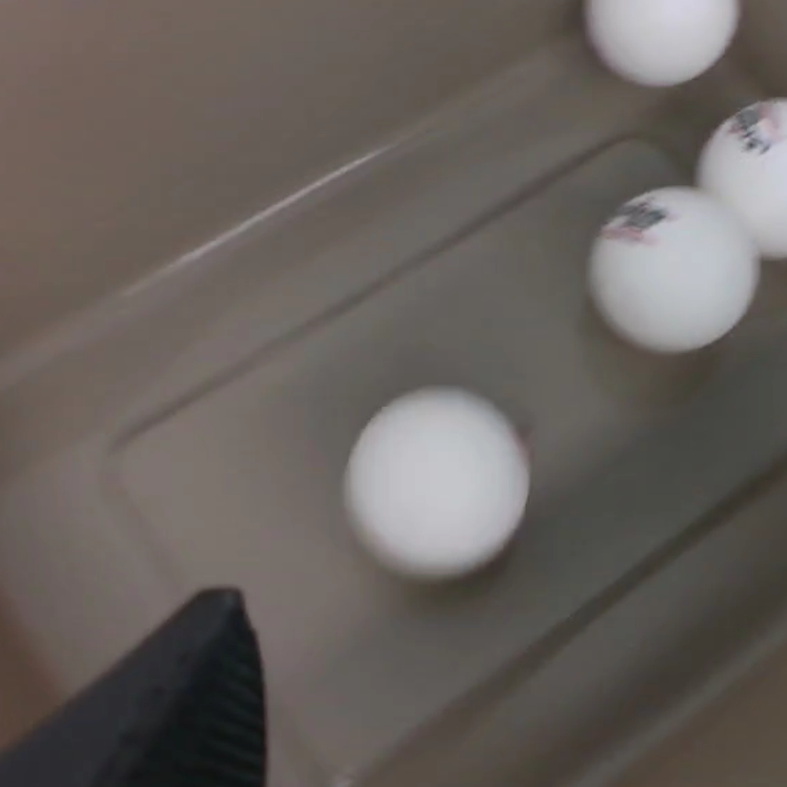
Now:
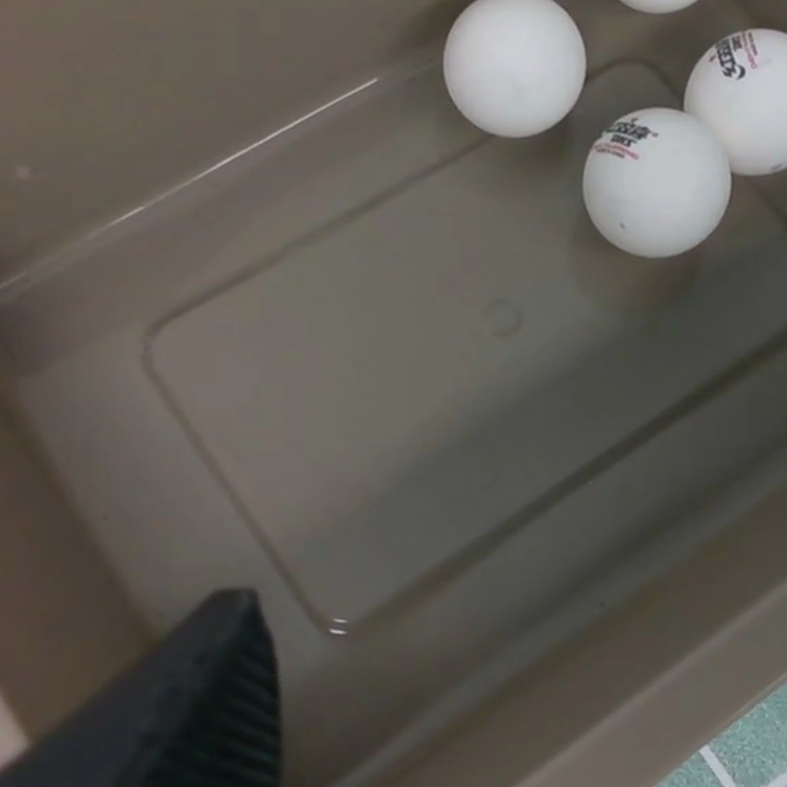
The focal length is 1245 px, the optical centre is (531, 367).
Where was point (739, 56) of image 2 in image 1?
[759, 129]
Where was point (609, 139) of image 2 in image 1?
[619, 224]
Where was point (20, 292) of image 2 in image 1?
out of view
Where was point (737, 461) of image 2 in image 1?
[777, 575]
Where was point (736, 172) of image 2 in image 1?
[761, 256]
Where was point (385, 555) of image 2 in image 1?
[382, 699]
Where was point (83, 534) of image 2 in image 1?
[34, 686]
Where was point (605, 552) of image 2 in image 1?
[633, 687]
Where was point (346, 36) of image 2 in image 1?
[327, 117]
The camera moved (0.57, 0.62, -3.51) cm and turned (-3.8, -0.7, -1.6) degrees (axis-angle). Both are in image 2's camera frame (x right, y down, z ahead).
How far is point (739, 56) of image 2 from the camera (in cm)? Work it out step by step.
In image 1: (759, 129)
Lens distortion: small
Corrected for the turn = (759, 129) rotated by (3.8, 0.7, 1.6) degrees = (786, 48)
Shift in x = 786 - 739 = 47 px
Pixels from centre = 786 - 531 = 255 px
Depth = (focal length * move right - pixels from centre * move ahead) / shift = (1245 * 0.57 - 255 * (-3.51)) / 47 = (709.65 - (-895.05)) / 47 = 1604.7 / 47 = 34.1 cm
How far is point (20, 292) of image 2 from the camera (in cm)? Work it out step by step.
In image 1: out of view, so can't triangulate
Estimated depth: about 33.4 cm
